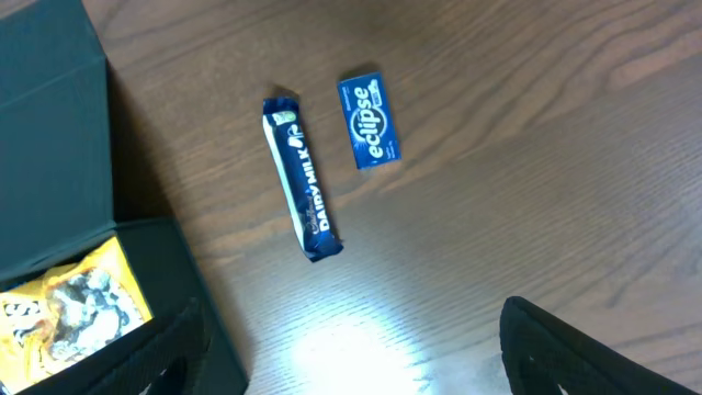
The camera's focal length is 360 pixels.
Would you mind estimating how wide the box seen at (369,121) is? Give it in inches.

Looks like 1.5 inches.

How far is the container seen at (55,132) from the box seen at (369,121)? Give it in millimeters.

Looks like 279 millimeters.

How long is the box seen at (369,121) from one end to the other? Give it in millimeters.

76 millimeters or so.

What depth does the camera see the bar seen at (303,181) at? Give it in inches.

Around 12.0 inches.

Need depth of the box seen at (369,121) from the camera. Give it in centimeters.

That's 30.3 centimeters.

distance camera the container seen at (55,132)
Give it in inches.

The container seen at (55,132) sits about 12.3 inches away.

